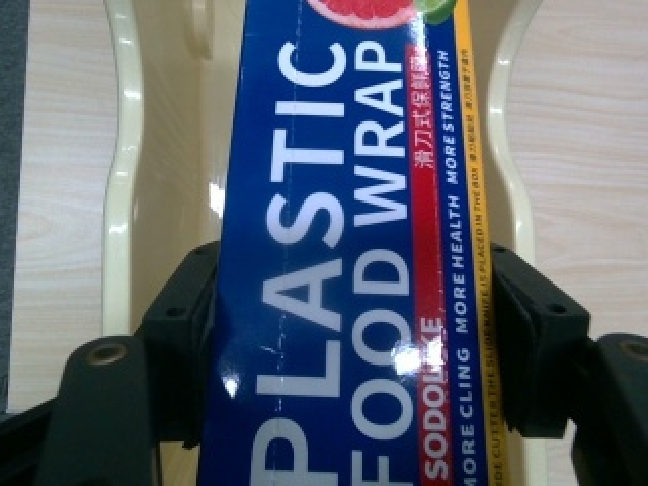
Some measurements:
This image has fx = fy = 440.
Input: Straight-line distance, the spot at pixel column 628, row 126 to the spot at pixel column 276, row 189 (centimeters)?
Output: About 39.9 cm.
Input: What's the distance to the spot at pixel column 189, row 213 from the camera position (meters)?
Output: About 0.270 m.
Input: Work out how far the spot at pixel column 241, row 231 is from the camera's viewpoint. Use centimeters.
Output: About 8.9 cm.
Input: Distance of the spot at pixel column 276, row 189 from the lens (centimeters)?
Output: About 9.2 cm.
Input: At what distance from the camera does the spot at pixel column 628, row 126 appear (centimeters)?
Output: About 37.7 cm.
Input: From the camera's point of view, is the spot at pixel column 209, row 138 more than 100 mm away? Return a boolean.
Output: True
